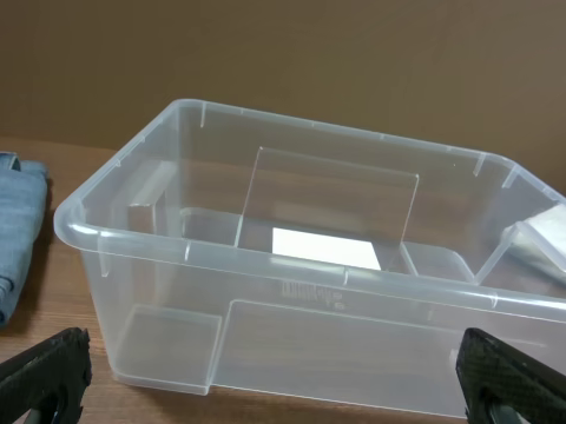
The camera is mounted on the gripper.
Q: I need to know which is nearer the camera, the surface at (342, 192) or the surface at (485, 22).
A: the surface at (342, 192)
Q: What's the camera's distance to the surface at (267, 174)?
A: 44.0 cm
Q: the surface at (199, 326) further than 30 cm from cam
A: no
